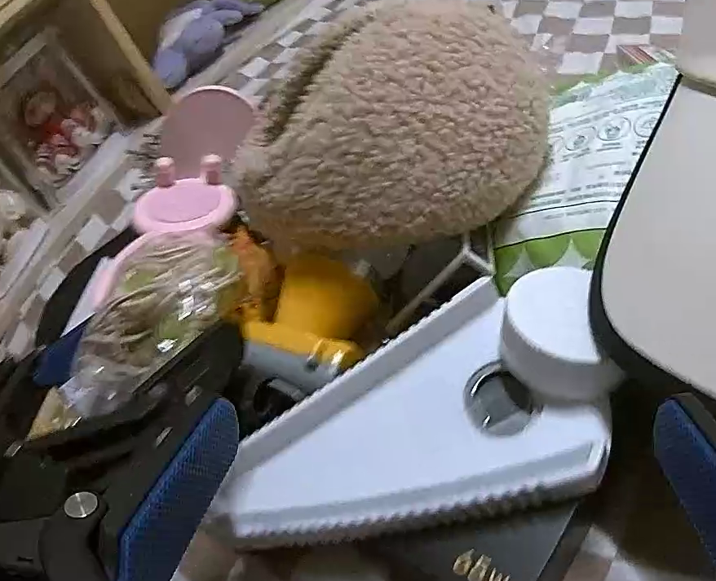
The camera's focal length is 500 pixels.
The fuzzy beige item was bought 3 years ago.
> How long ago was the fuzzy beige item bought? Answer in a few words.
3 years ago
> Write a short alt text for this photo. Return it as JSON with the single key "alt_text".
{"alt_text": "A gripper with blue pads above a cluttered pile of household items, including a fuzzy beige item, a pink item and a white wedge-shaped one."}
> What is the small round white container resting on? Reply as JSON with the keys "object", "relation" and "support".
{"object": "round white container", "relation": "on", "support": "white wedge-shaped item"}
> Please tell me the depth of point (101, 195) as seen from the camera. A rough figure will do.
567 millimetres
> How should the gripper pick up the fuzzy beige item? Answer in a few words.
Squeeze the soft fabric gently and lift
